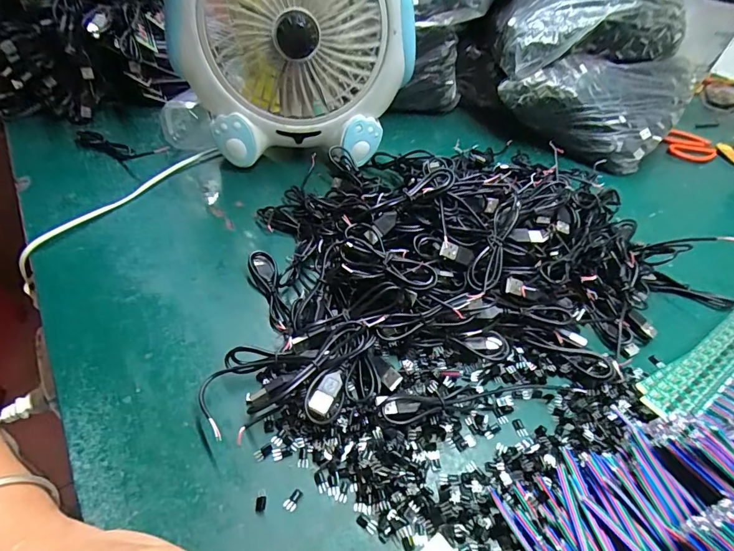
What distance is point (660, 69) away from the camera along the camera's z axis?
23.58 inches

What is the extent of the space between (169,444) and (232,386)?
54 mm

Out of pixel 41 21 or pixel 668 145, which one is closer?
pixel 41 21

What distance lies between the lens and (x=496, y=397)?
315 millimetres

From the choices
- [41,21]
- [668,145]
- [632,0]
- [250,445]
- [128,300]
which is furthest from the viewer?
[668,145]

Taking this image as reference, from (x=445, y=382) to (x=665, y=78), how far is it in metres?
0.568

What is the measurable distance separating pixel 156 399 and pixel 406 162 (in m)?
0.357

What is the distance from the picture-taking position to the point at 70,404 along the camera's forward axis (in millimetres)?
284

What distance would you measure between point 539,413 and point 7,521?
1.026ft

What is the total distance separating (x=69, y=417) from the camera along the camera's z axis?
10.94 inches

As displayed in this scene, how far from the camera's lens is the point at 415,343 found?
339mm

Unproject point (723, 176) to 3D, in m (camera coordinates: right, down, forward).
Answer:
(0.513, -0.142, 0.625)

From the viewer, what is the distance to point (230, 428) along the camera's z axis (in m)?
0.286

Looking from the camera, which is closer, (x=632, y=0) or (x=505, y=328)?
(x=505, y=328)

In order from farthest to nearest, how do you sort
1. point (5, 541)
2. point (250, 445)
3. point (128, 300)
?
point (128, 300) > point (250, 445) > point (5, 541)

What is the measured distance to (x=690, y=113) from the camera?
756 mm

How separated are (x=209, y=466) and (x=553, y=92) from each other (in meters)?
0.573

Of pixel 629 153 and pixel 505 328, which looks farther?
pixel 629 153

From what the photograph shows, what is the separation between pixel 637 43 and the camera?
22.91 inches

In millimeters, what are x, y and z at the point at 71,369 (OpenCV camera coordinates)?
(-206, 65, 303)

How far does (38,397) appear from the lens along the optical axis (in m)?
0.356

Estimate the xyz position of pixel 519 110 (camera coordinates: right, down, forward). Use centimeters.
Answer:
(21.4, -23.1, 60.7)

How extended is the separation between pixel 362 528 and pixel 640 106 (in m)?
0.604
